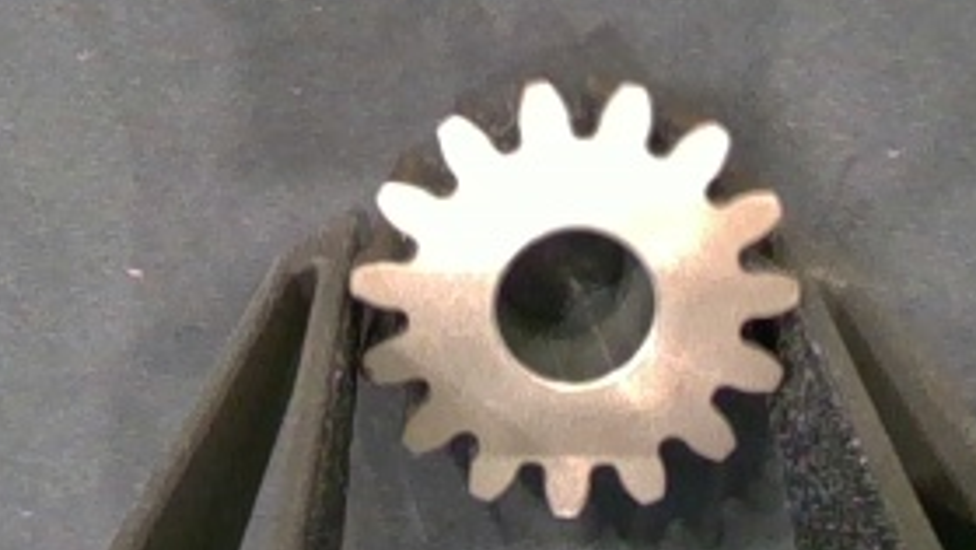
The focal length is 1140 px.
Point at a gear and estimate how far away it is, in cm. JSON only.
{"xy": [575, 197], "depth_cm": 10.9}
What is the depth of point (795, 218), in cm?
13.1
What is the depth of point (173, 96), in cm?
12.6
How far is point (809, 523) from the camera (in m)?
0.107
